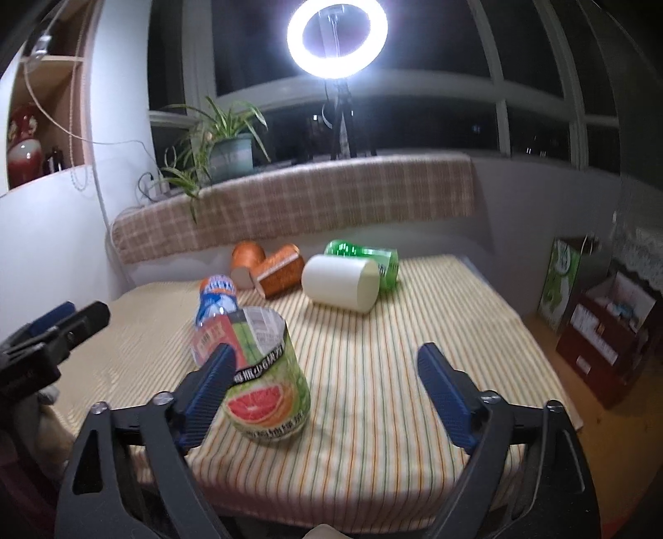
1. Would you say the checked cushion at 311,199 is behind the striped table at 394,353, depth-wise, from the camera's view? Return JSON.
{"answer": true}
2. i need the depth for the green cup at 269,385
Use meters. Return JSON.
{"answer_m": 0.174}
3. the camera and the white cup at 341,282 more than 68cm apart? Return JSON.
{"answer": false}
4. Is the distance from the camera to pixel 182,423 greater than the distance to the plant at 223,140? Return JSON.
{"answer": false}
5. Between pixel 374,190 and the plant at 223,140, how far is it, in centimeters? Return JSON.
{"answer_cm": 41.1}
